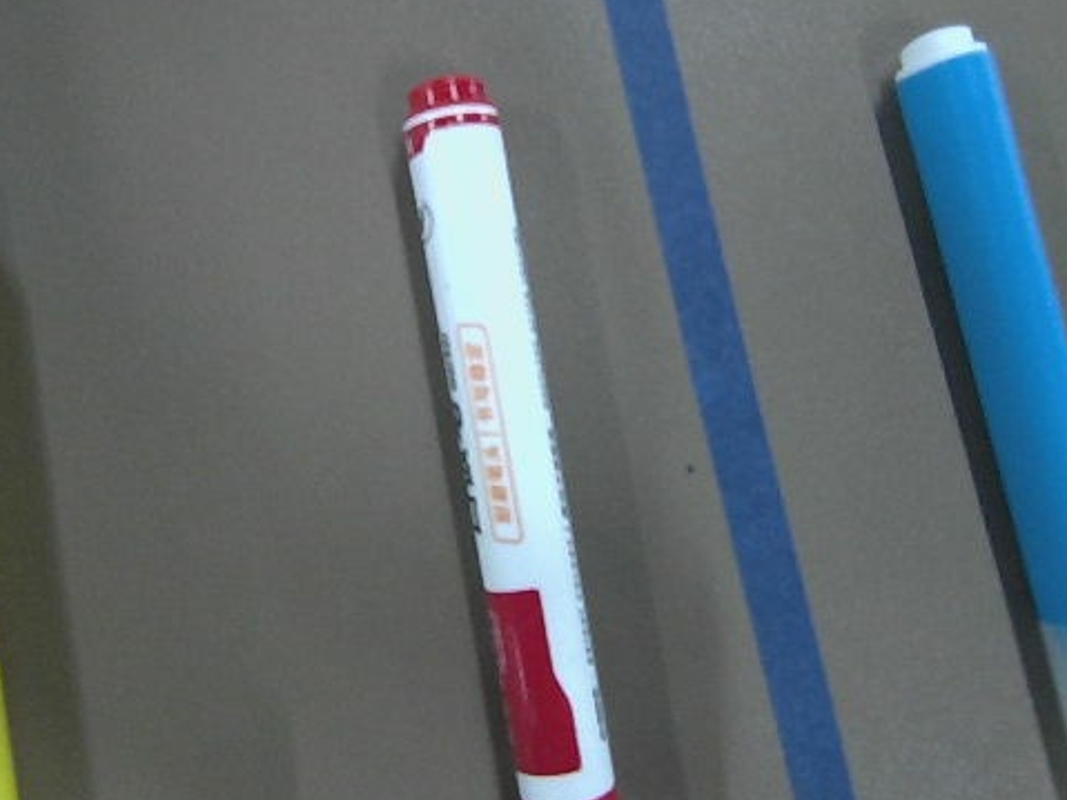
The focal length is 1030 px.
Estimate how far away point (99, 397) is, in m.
0.171
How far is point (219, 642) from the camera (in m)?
0.169
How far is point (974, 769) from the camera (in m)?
0.172
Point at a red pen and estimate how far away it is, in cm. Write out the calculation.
Location: (504, 549)
Edge pixels: (468, 489), (560, 473)
Size in pixels = sqrt((560 - 468)^2 + (489 - 473)^2) = 93 px
Physical size: about 1.5 cm
Distance = focal length * physical size / size in pixels = 1030 * 1.5 / 93 = 16.6 cm
